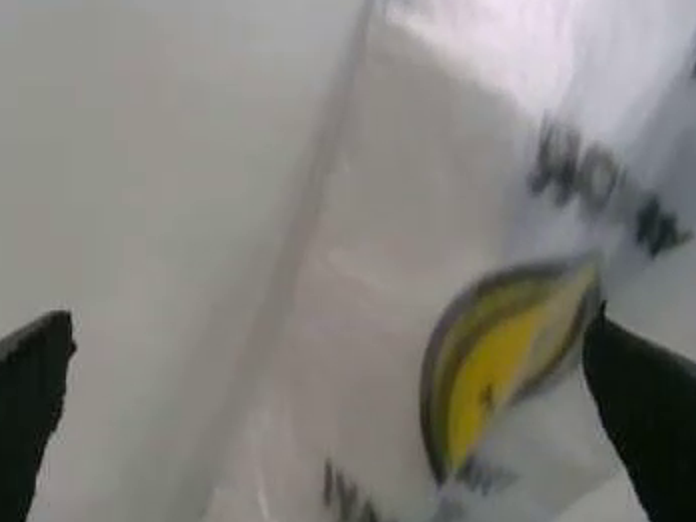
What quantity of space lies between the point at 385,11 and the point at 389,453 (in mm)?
155

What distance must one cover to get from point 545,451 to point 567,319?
0.088 metres

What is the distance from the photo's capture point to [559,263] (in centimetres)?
29.8

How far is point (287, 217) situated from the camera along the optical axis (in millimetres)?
346

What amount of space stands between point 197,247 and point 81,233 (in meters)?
0.062

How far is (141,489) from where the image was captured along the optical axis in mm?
428

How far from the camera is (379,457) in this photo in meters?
0.321

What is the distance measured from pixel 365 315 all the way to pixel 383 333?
11 mm

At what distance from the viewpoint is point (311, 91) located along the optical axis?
0.318 metres

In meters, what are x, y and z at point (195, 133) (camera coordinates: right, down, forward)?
(-0.076, -0.047, 0.316)

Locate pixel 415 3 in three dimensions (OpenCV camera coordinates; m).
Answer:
(0.028, -0.084, 0.298)

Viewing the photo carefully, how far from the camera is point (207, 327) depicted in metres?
0.374

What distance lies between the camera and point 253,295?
0.369 m

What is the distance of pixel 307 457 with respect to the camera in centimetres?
33.4

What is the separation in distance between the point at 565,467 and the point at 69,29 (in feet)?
1.214

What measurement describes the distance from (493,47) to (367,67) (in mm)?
55

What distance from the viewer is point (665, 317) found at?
1.306ft

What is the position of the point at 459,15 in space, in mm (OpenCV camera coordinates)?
(47, -80, 297)
